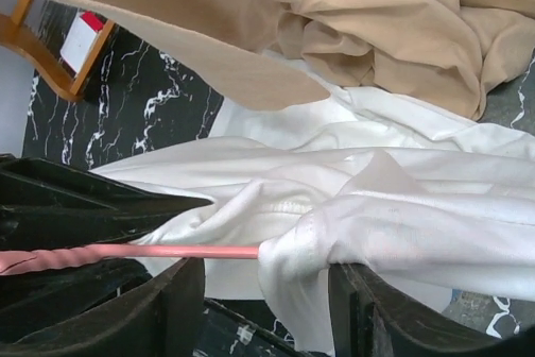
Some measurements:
With the gripper as reference, the beige garment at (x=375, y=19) sits to the right.
For the fingertips to be even with the beige garment, the arm must advance 24.9 centimetres.
